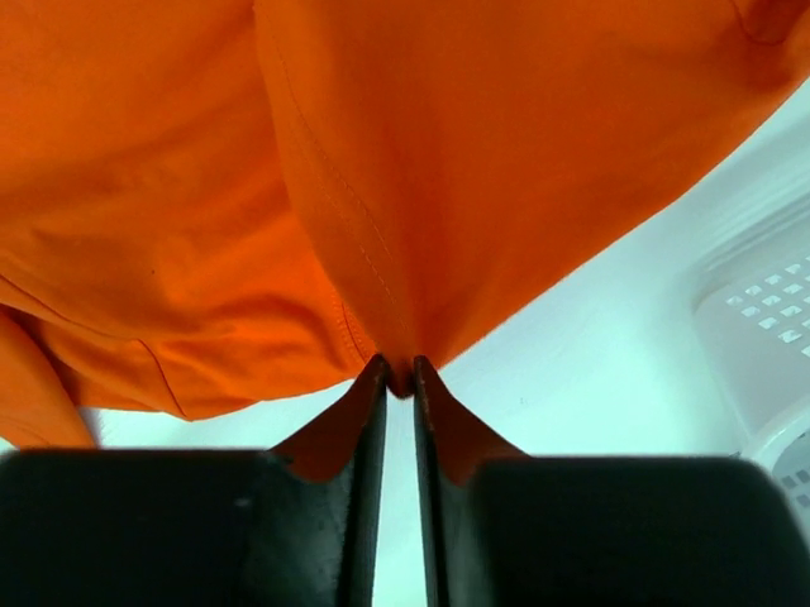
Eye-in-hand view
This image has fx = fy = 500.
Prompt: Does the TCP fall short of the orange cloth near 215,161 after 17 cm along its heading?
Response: No

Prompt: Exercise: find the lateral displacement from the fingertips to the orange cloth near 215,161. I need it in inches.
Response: 3.0 in left

